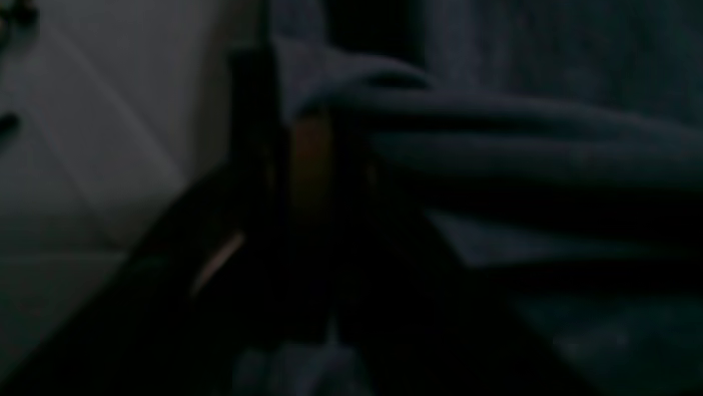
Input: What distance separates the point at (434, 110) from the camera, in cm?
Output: The depth is 16.2 cm.
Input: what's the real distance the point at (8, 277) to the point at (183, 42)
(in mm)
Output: The distance is about 95 mm.
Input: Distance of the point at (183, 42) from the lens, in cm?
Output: The camera is 18.3 cm from the point at (183, 42).
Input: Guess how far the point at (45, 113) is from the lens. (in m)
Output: Roughly 0.173 m.
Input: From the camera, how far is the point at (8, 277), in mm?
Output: It's about 162 mm away.
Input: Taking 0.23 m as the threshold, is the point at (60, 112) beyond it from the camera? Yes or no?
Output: No
